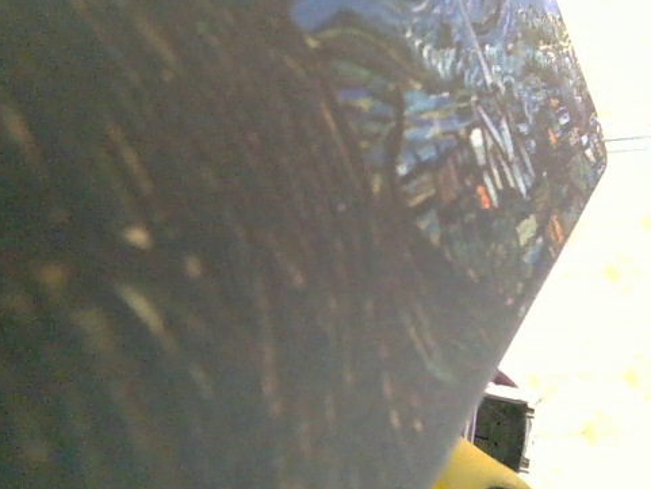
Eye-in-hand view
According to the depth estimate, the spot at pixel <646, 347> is 0.72 m from the camera.
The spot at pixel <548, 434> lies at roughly 0.71 m from the camera.
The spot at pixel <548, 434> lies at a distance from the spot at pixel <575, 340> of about 0.13 m.
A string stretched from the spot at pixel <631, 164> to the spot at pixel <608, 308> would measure 0.22 m.
